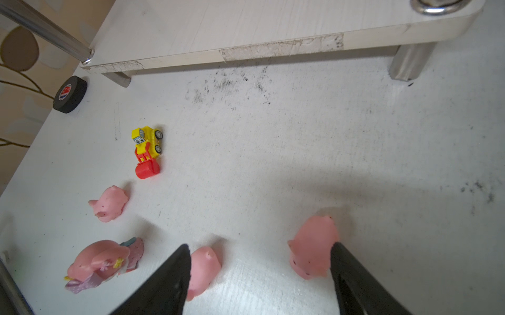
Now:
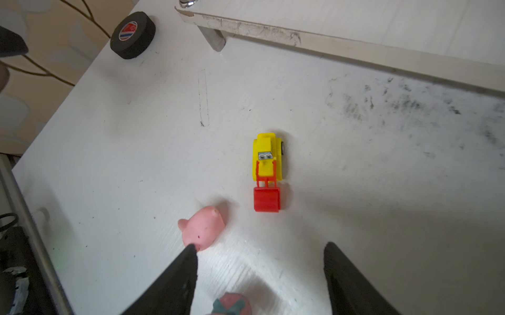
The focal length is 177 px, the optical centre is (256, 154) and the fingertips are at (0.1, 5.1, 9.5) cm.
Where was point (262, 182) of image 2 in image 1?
[142, 158]
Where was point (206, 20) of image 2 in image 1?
[98, 68]
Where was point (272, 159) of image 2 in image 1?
[145, 141]
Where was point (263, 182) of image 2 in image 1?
[143, 158]
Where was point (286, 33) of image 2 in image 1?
[133, 63]
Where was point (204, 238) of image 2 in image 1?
[107, 206]
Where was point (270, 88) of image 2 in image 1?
[156, 100]
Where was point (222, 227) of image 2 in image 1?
[126, 200]
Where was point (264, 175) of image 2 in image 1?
[141, 153]
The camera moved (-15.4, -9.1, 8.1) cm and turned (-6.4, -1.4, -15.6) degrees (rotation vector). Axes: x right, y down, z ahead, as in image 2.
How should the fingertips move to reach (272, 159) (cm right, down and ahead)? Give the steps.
Same point in image 1: (145, 141)
Lens distortion: small
Corrected for the turn = (145, 141) rotated by (6.4, 1.4, 15.6) degrees = (159, 92)
Shift in x = 159 − 272 = -113 px
Pixels from centre = 159 − 256 = -97 px
Depth = (focal length × move right − pixels from centre × move ahead) / shift = (177 × (-15.4) − (-97) × 8.1) / (-113) = (-2725.8 − (-785.7)) / (-113) = -1940.1 / (-113) = 17.2 cm
Right of the camera = (x − centre x) × depth / focal length = (272 − 256) × 17.2 / 177 = 1.6 cm
Down from the camera = (y − centre y) × depth / focal length = (159 − 154) × 17.2 / 177 = 0.5 cm
Offset = (right, down, depth) − fingertips = (1.6, 0.5, 17.2) − (0.1, 5.1, 9.5) = (1.5, -4.6, 7.7) cm
If I closed now, would that point be between the fingertips? no
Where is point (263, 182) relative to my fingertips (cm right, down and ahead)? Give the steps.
Same point in image 1: (143, 158)
Lens distortion: small
Corrected for the turn = (143, 158) rotated by (6.4, 1.4, 15.6) degrees = (153, 109)
Shift in x = 153 − 263 = -110 px
Pixels from centre = 153 − 256 = -103 px
Depth = (focal length × move right − pixels from centre × move ahead) / shift = (177 × (-15.4) − (-103) × 8.1) / (-110) = (-2725.8 − (-834.3)) / (-110) = -1891.5 / (-110) = 17.2 cm
Right of the camera = (x − centre x) × depth / focal length = (263 − 256) × 17.2 / 177 = 0.7 cm
Down from the camera = (y − centre y) × depth / focal length = (182 − 154) × 17.2 / 177 = 2.7 cm
Offset = (right, down, depth) − fingertips = (0.7, 2.7, 17.2) − (0.1, 5.1, 9.5) = (0.6, -2.4, 7.7) cm
If I closed now, would that point be between the fingertips? no
